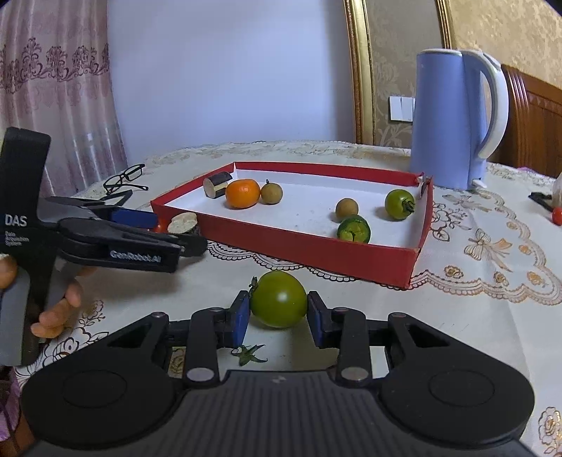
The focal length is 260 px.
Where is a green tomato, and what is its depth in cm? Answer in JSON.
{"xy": [278, 302], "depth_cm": 12.9}
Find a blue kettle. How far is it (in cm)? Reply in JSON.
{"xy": [453, 140], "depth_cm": 32.1}
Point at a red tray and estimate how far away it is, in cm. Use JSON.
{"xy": [313, 194], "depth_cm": 35.8}
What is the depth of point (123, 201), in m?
0.441
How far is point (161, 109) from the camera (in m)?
1.098
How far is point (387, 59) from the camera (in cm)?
71.2
